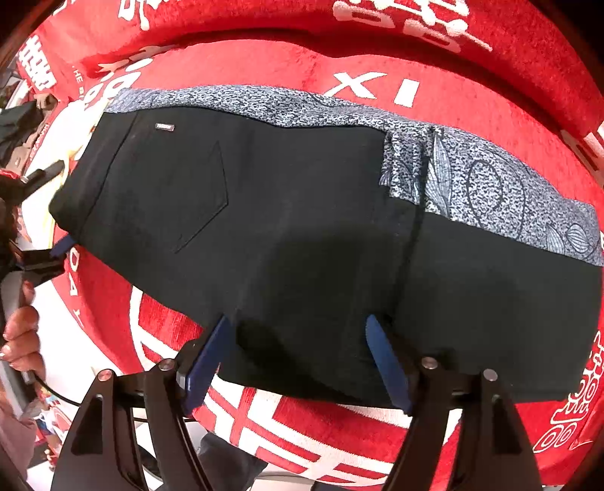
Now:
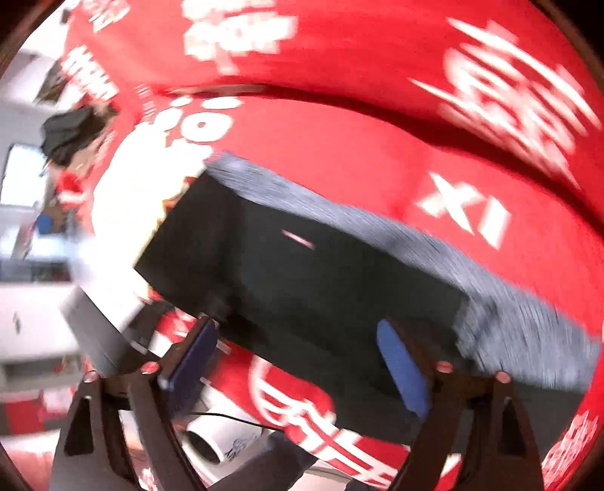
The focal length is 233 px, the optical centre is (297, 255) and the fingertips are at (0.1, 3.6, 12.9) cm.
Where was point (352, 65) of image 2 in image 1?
out of view
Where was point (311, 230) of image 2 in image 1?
[172, 115]
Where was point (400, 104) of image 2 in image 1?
[290, 13]
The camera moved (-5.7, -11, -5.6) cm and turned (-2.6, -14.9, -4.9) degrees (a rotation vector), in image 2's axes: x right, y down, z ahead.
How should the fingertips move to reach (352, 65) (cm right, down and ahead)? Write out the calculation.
Match in image 1: out of view, so can't triangulate
Estimated depth ≈ 16.4 cm
Right of the camera ≈ 5.4 cm
Down from the camera ≈ -18.3 cm
Offset = (right, down, depth) - fingertips = (5.4, -18.3, 16.4) - (0.1, 3.6, 12.9) = (5.3, -21.9, 3.5) cm
Between the fingers? no
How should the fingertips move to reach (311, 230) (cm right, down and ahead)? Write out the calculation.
Match in image 1: (172, 115)
Lens distortion: too large to triangulate
Estimated depth ≈ 22.0 cm
Right of the camera = (x - centre x) · depth / focal length = (311 - 297) · 22.0 / 233 = 1.3 cm
Down from the camera = (y - centre y) · depth / focal length = (230 - 255) · 22.0 / 233 = -2.4 cm
Offset = (right, down, depth) - fingertips = (1.3, -2.4, 22.0) - (0.1, 3.6, 12.9) = (1.2, -6.0, 9.1) cm
Between the fingers? no
